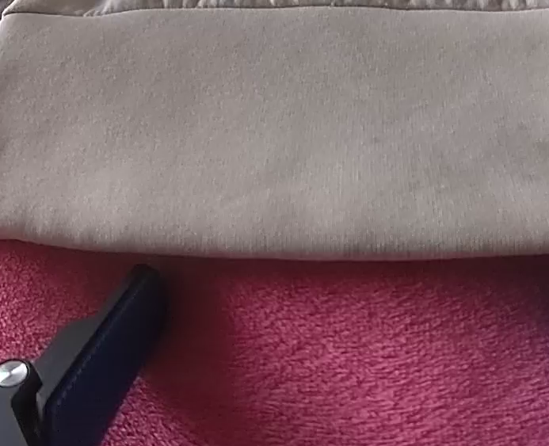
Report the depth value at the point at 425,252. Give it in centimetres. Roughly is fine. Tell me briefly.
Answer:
Approximately 11cm.
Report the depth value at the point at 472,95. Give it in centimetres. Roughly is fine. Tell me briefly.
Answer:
Approximately 13cm.
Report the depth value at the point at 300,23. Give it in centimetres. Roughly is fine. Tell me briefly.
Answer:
Approximately 17cm.
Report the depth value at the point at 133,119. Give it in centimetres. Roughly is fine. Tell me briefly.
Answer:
Approximately 15cm.
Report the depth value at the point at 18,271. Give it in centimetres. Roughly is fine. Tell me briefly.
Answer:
Approximately 14cm.
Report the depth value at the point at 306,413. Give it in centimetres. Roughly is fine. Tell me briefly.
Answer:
Approximately 11cm.
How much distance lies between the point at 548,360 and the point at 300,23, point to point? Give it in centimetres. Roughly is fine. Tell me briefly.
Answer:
~14cm
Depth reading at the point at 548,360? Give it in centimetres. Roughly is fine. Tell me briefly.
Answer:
10cm, roughly.
